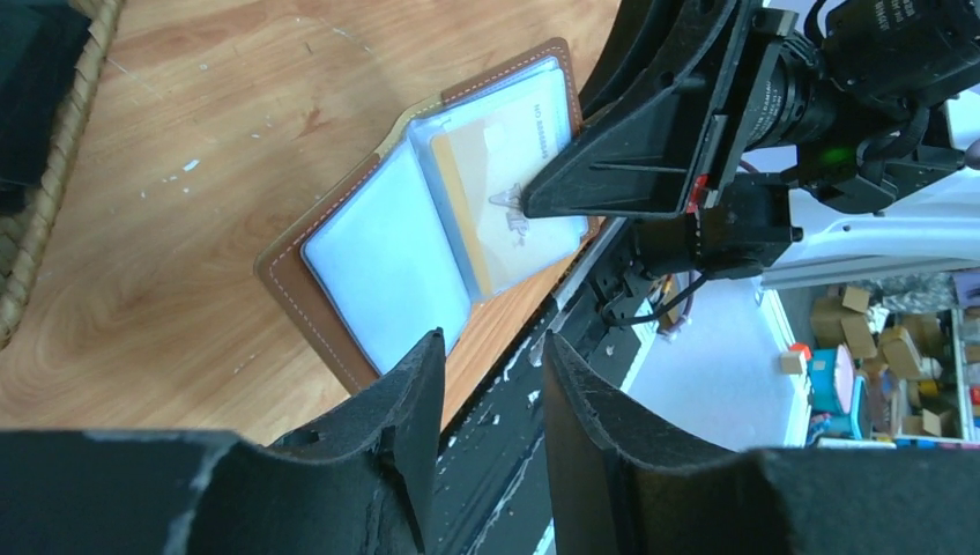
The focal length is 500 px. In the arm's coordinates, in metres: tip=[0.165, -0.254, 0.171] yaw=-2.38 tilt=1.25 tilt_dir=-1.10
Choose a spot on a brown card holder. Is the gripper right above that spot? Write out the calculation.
Brown card holder: at (287, 278)
Spot straight below the gripper: (288, 368)
Gap right in the image ~ -0.050 m
Gap up in the image ~ 0.017 m
Image right, in the arm's axes = (cos(yaw), sin(yaw)) = (cos(-2.38), sin(-2.38)) = (-0.724, -0.690)
Image up, in the arm's axes = (-sin(yaw), cos(yaw)) = (0.690, -0.724)
Move = gap right * image right + gap up * image up = -0.050 * (-0.724, -0.690) + 0.017 * (0.690, -0.724) = (0.048, 0.022) m
Goal = tip + move = (0.165, -0.254) + (0.048, 0.022) = (0.213, -0.232) m
Length of the move = sqrt(0.048**2 + 0.022**2) = 0.053 m
Lined up (within 0.02 m)? 0.053 >= 0.02, so no
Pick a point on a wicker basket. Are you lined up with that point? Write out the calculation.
Wicker basket: at (26, 260)
Spot straight below the gripper: (288, 368)
Gap right in the image ~ -0.109 m
Gap up in the image ~ 0.022 m
Image right, in the arm's axes = (cos(yaw), sin(yaw)) = (cos(-2.38), sin(-2.38)) = (-0.724, -0.690)
Image up, in the arm's axes = (-sin(yaw), cos(yaw)) = (0.690, -0.724)
Move = gap right * image right + gap up * image up = -0.109 * (-0.724, -0.690) + 0.022 * (0.690, -0.724) = (0.094, 0.059) m
Goal = tip + move = (0.165, -0.254) + (0.094, 0.059) = (0.259, -0.195) m
Length of the move = sqrt(0.094**2 + 0.059**2) = 0.111 m
Lined up (within 0.02 m)? 0.111 >= 0.02, so no
